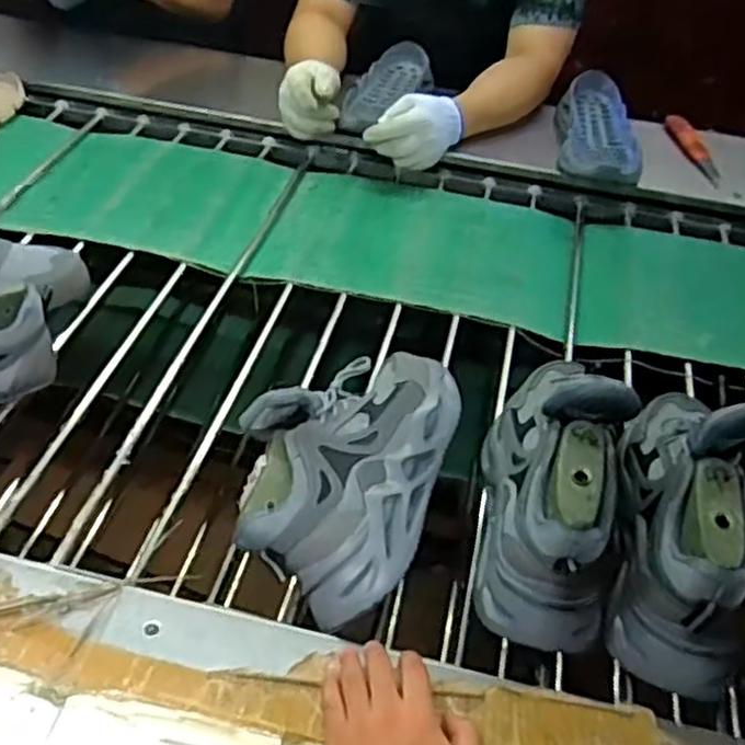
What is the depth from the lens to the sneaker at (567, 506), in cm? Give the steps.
Edges: (574, 361), (527, 647)
Actual size across the line of sight: about 25.4 cm
Apparent size = sqrt((574 - 527)^2 + (647 - 361)^2) = 290 px
Focal length: about 810 px
Distance from the camera = focal length * actual size / apparent size = 810 * 25.4 / 290 = 70.9 cm
